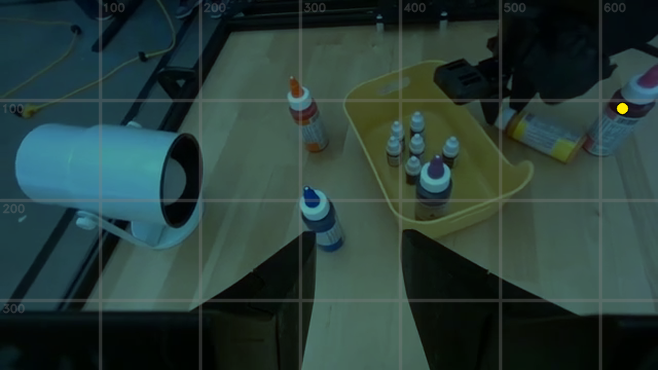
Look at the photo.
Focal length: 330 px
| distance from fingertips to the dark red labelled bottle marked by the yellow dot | 380 millimeters |
